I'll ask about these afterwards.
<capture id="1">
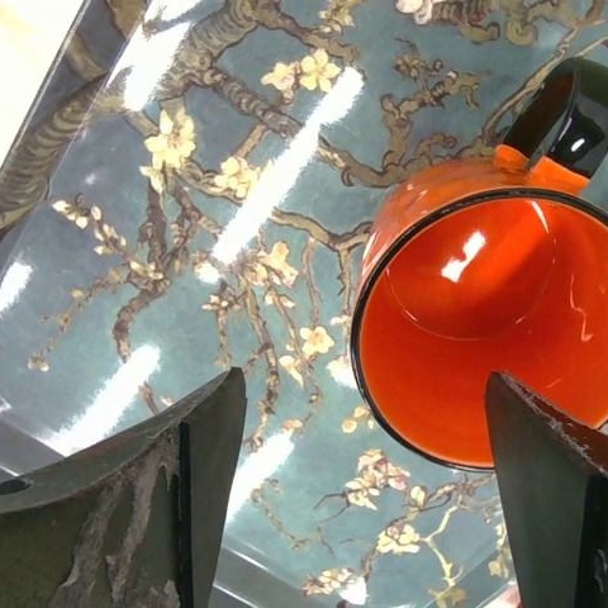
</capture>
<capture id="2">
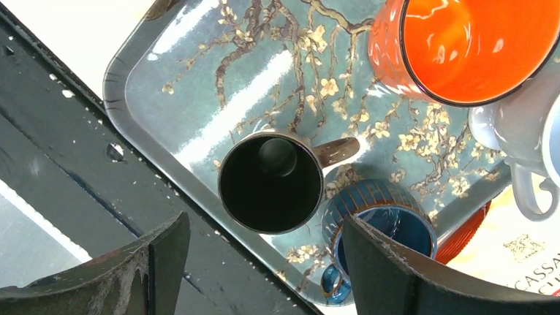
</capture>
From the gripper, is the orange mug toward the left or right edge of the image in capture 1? Right
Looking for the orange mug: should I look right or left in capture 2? Right
